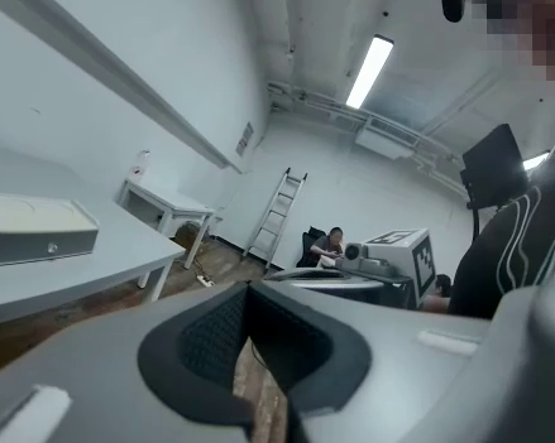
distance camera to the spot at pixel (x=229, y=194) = 138 inches.
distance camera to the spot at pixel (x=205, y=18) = 38 inches.
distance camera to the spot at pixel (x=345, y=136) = 140 inches.
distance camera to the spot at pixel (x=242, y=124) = 103 inches.
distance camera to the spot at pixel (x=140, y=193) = 50 inches.
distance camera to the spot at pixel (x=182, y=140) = 70 inches.
